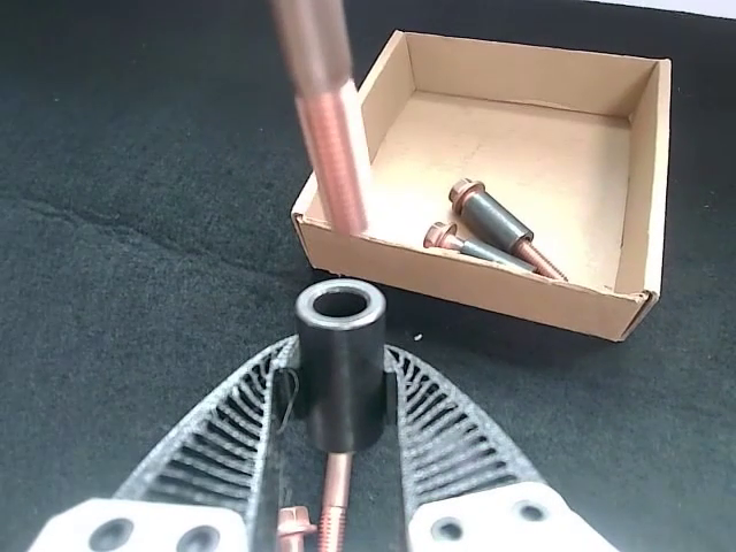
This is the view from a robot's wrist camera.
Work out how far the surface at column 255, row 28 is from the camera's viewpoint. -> about 40.7 cm
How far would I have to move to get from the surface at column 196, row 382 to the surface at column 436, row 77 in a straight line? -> about 22.8 cm
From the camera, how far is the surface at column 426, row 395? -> about 11.0 cm
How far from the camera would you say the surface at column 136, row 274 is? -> about 29.5 cm
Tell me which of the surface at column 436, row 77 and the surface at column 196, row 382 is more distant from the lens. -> the surface at column 436, row 77
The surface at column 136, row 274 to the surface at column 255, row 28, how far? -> about 22.5 cm
